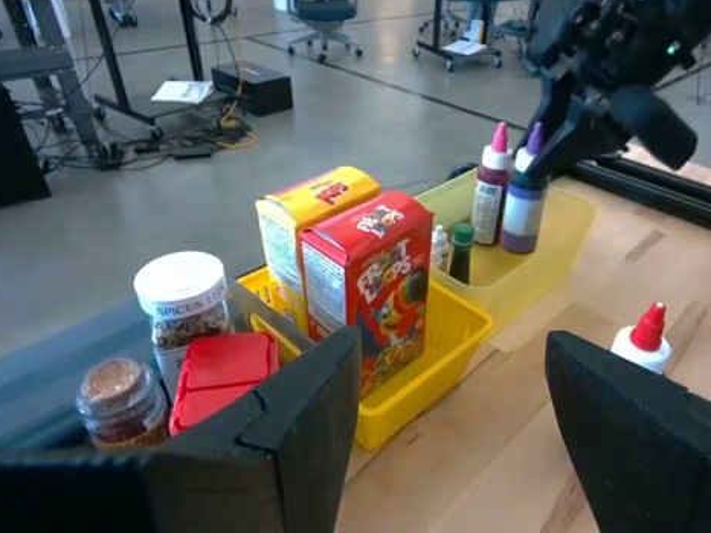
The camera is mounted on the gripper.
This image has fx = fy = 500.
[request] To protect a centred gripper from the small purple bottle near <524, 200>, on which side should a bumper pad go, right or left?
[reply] Right.
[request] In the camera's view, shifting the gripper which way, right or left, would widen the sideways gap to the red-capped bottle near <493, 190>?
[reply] Left.
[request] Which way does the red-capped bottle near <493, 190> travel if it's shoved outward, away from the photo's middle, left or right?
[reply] Right.
